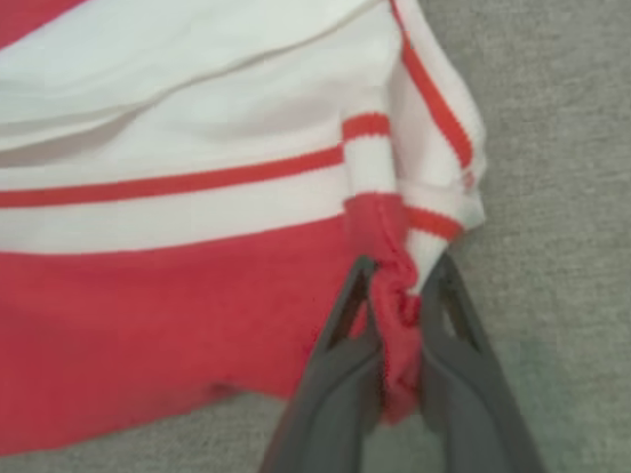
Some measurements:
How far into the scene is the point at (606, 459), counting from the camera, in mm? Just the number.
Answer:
92
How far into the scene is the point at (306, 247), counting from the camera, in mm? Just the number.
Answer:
112
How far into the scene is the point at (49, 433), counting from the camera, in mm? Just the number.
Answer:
125
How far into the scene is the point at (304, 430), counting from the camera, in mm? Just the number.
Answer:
69
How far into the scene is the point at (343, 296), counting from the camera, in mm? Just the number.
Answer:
91
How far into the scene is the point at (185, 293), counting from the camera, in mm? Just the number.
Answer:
118
